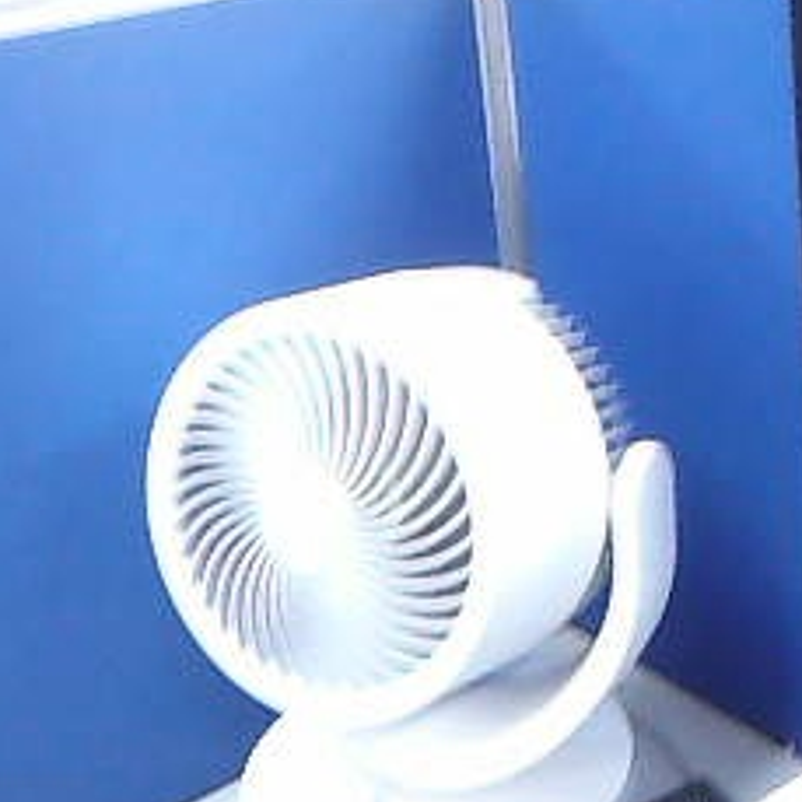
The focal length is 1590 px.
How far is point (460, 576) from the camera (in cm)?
67.4
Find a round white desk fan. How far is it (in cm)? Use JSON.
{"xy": [397, 485], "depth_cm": 68.3}
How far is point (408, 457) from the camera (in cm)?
67.7
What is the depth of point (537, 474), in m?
0.668
